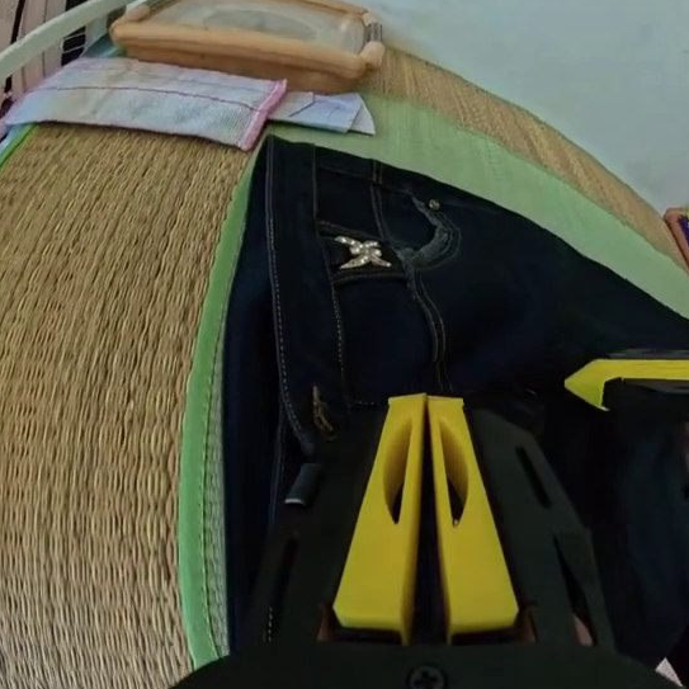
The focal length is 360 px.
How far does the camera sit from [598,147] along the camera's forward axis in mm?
830

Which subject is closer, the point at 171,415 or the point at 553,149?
the point at 171,415

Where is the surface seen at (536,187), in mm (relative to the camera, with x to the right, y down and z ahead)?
(328, -304, 566)

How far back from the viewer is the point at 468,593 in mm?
54

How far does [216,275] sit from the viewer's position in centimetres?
28.2

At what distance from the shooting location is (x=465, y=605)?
52 millimetres

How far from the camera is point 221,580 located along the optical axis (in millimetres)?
178

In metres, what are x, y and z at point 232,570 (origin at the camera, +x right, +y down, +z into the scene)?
(-0.071, 0.124, 0.176)

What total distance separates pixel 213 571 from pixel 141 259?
235 mm

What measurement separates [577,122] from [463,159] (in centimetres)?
62.9

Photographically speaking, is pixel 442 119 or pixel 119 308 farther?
pixel 442 119

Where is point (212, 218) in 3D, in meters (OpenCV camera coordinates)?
(-0.120, -0.114, 0.311)

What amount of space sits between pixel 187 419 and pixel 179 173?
0.821 feet

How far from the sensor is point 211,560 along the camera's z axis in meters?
0.18

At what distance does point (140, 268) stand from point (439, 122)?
529mm

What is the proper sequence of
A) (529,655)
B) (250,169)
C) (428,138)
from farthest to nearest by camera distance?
(428,138)
(250,169)
(529,655)

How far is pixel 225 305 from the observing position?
0.27 metres

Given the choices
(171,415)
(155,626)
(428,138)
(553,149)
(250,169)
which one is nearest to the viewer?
(155,626)

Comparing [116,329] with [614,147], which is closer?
[116,329]

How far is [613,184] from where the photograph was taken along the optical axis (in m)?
0.82

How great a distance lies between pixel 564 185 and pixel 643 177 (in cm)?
63.7

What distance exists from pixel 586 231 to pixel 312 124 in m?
0.52

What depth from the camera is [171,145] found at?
34.6 centimetres
